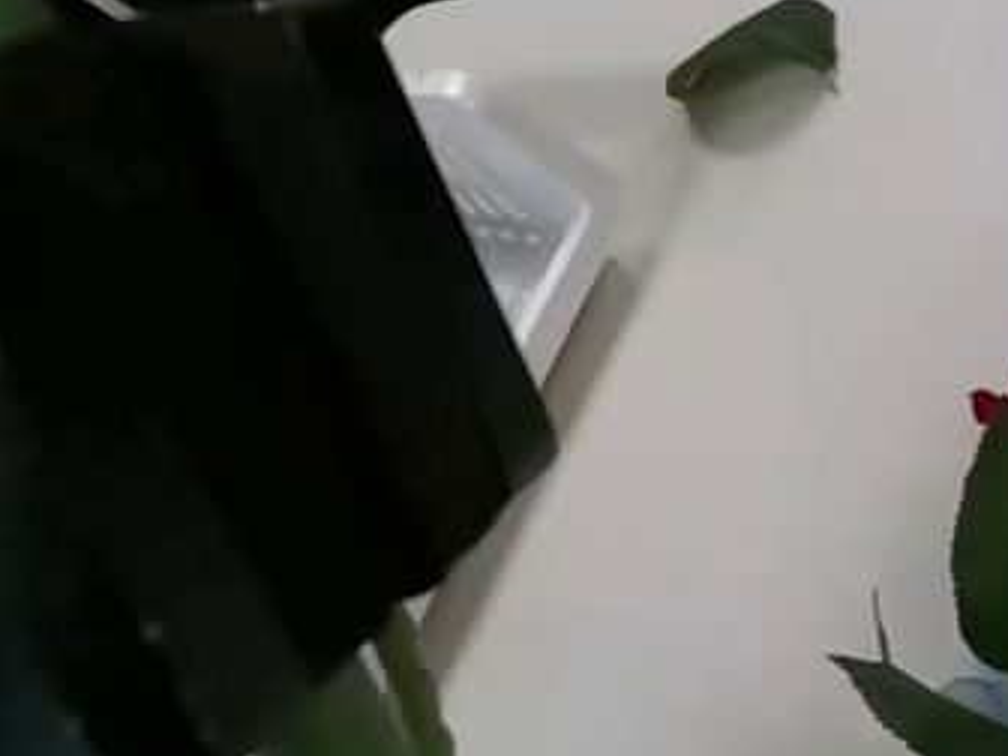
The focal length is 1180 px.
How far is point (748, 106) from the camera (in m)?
0.586
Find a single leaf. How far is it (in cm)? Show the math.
Position in the image: (754, 49)
Edge pixels: (682, 61), (835, 32)
Span in pixels = sqrt((835 - 682)^2 + (61 - 32)^2) = 156 px
True span ≈ 7.5 cm
Distance from the camera = focal length * true span / span in pixels = 1180 * 7.5 / 156 = 56.7 cm
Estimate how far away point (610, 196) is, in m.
0.570
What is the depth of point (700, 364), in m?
0.527
